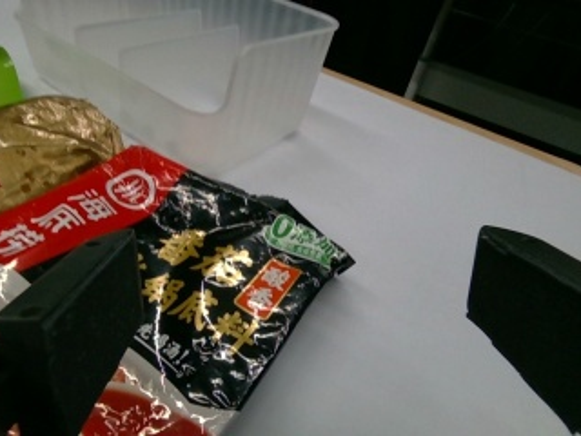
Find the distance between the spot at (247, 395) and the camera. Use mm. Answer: 139mm
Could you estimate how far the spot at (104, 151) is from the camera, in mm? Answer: 227mm
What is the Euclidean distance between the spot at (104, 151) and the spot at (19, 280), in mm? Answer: 104mm
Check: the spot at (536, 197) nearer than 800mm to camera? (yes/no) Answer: Yes
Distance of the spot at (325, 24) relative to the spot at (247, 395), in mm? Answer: 269mm
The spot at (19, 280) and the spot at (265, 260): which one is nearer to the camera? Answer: The spot at (19, 280)
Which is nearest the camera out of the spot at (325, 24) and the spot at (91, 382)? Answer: The spot at (91, 382)
